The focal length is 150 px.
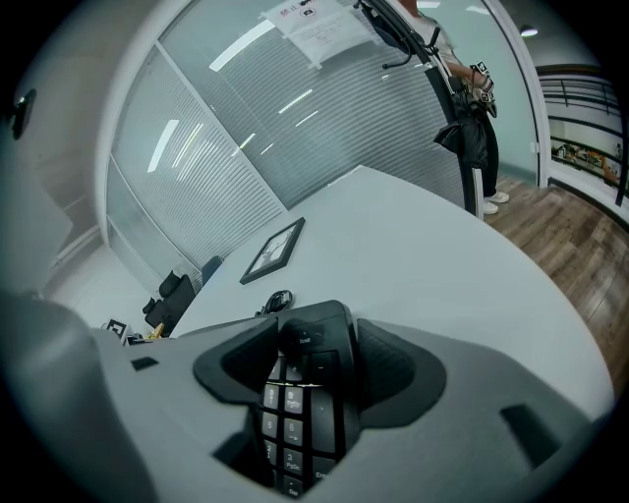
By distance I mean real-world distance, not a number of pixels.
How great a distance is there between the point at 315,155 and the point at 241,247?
0.68m

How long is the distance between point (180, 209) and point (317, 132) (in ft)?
3.50

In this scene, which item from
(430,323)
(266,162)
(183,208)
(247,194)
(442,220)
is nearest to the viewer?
(430,323)

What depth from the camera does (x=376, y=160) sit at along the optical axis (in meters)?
0.61

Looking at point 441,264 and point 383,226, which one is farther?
point 383,226

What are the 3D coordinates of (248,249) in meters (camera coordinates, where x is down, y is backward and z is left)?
(0.014, -0.657, 0.317)

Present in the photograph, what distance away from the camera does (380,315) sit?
102 millimetres

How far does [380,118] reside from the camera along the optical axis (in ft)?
1.63

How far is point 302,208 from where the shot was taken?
589 mm

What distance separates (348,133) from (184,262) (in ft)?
5.55

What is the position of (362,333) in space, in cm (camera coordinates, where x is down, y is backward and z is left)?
(5.2, -7.8, -2.8)

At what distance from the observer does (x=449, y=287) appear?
8.3 cm

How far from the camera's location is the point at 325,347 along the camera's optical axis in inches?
3.14

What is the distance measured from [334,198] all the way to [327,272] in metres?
0.30

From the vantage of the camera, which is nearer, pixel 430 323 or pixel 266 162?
pixel 430 323

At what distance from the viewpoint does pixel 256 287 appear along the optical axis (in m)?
0.28

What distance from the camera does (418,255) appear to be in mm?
121

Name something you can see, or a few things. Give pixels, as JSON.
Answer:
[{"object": "keyboard", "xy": [299, 403]}]
